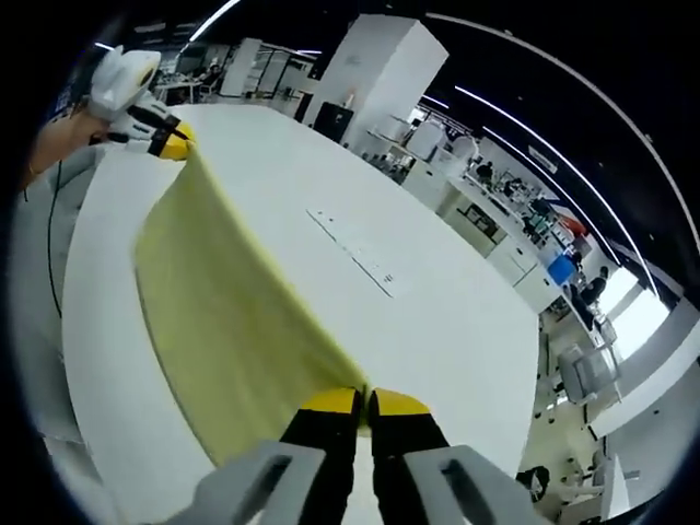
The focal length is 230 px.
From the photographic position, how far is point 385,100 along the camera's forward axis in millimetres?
2205

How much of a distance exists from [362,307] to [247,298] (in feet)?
0.873

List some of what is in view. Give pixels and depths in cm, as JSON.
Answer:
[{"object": "garment", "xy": [220, 316], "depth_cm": 13.9}, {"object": "desk", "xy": [439, 316], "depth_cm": 45.6}]

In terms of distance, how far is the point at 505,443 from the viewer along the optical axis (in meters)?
0.293

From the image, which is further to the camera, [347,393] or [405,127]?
[405,127]

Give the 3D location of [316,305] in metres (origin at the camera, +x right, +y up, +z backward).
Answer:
(-0.068, -0.040, -0.350)

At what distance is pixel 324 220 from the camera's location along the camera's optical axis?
0.514 metres

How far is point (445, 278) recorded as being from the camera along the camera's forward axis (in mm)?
569

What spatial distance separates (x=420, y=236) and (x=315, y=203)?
1.050 ft

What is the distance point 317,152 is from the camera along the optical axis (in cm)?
83.7

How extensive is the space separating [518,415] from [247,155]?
1024 millimetres

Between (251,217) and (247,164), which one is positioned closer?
(251,217)

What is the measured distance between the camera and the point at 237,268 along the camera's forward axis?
0.137 m

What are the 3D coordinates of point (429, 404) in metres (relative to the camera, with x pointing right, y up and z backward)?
(0.106, -0.192, -0.309)

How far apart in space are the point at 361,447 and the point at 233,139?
983mm

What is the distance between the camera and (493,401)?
0.355 metres

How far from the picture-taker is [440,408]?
1.013 feet

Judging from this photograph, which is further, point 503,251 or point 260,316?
point 503,251
